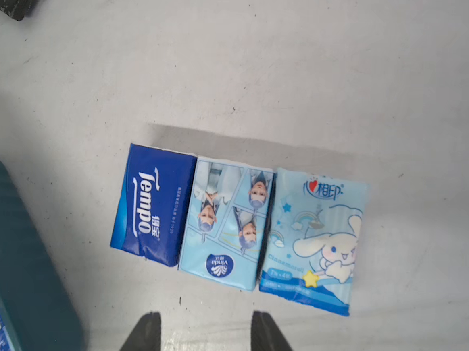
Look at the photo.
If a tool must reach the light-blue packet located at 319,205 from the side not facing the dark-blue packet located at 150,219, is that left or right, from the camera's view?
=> right
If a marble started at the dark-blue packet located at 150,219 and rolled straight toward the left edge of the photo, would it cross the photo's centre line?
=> no
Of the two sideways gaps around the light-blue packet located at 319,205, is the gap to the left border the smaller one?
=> no
